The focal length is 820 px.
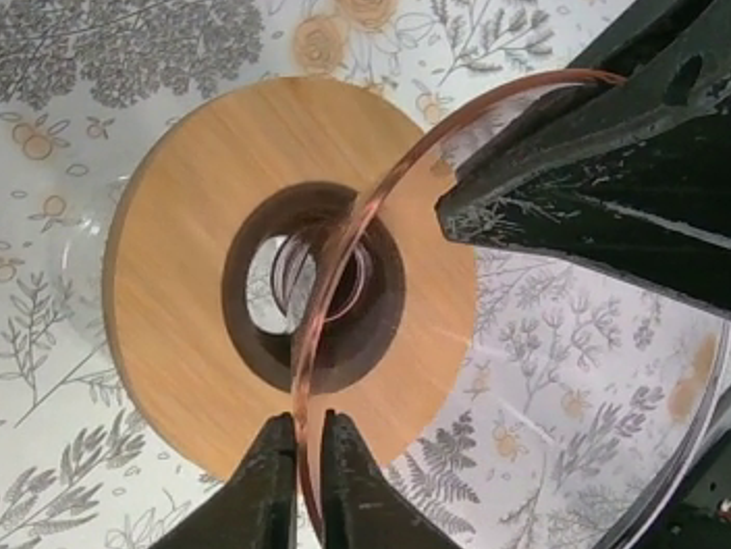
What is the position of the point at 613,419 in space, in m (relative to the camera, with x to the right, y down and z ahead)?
(0.159, 0.093, 0.528)

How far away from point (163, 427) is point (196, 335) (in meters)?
0.025

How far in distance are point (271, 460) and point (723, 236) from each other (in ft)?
0.329

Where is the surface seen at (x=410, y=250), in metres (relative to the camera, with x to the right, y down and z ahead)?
(0.013, -0.007, 0.240)

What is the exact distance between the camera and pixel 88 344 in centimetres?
34.0

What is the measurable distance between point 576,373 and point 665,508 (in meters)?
0.137

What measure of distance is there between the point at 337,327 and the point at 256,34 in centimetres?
19.3

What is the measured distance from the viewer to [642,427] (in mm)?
545

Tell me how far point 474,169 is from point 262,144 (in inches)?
2.46

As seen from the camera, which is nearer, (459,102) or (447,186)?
(447,186)

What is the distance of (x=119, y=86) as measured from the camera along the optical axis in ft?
1.127

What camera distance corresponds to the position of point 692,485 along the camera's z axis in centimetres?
57.0

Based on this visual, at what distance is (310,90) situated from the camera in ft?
0.752

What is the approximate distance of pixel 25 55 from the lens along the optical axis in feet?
1.056

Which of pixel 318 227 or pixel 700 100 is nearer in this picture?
pixel 700 100

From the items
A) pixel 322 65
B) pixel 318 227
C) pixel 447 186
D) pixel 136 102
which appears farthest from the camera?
pixel 322 65

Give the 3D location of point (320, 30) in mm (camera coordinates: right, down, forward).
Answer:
(-22, -116, 397)

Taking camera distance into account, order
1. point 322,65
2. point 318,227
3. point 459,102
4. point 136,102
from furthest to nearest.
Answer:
point 459,102
point 322,65
point 136,102
point 318,227

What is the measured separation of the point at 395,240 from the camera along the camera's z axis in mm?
236

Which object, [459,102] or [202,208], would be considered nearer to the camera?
[202,208]

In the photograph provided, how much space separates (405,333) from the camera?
24.5 cm

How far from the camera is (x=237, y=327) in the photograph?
0.219m

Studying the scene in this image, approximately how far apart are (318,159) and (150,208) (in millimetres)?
51
